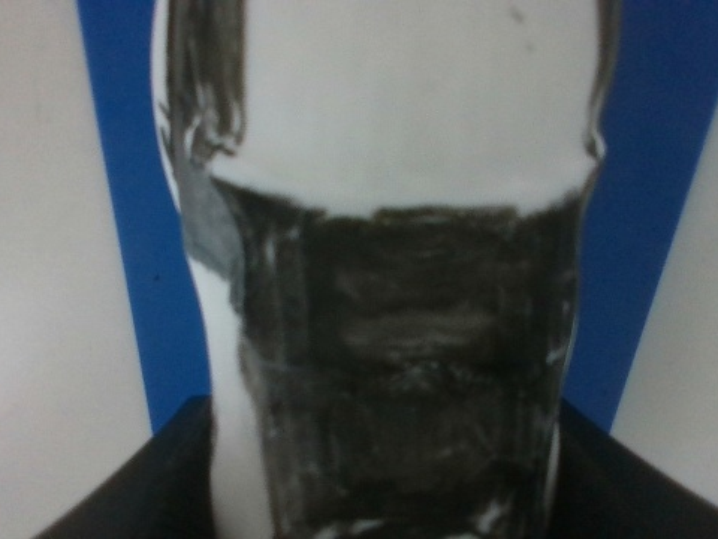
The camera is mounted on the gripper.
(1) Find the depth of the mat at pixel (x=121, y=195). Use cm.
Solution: 12.9 cm.
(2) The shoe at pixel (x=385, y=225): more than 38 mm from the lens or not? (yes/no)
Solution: Yes.
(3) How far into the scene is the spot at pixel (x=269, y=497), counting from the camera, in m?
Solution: 0.076 m.
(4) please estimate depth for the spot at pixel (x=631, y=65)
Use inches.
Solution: 4.6 in.
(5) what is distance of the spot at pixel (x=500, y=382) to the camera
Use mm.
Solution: 74 mm.
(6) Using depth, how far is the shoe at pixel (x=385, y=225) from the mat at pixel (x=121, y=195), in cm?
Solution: 7.9 cm.
